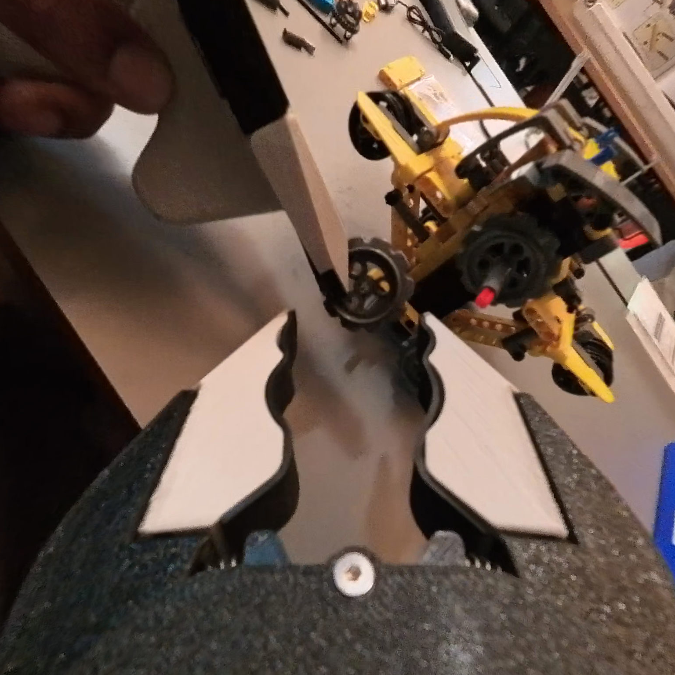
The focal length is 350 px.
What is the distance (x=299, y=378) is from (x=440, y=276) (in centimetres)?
9.3

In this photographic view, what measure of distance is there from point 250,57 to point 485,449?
0.111 meters

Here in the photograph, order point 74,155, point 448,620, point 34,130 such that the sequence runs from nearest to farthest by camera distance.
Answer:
point 448,620
point 34,130
point 74,155

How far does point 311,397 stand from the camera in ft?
0.560

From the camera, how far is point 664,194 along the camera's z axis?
1.335m

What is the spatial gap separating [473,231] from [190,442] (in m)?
0.125

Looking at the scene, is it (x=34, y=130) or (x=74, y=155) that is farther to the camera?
(x=74, y=155)

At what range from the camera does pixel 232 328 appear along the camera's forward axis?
0.165 meters

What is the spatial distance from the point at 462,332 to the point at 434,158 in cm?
10.0

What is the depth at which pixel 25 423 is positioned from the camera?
0.126 metres

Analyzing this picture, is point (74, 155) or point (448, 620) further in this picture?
point (74, 155)

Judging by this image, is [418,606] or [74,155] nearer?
[418,606]

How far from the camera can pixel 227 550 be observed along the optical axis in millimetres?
65

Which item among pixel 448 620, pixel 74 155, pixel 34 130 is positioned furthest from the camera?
pixel 74 155

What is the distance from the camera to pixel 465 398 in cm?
8.8

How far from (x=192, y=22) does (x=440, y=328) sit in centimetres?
10.4

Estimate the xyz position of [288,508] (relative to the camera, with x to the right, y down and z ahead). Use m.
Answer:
(-0.010, 0.036, 0.074)

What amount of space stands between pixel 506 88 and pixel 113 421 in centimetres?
74.1

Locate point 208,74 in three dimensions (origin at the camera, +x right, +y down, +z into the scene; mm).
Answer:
(-36, -75, 108)

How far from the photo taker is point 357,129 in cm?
18.8

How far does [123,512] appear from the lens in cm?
6.6

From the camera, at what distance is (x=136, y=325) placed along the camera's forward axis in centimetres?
14.5

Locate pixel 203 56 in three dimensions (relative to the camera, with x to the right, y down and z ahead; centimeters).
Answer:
(-3.4, -7.2, 9.6)
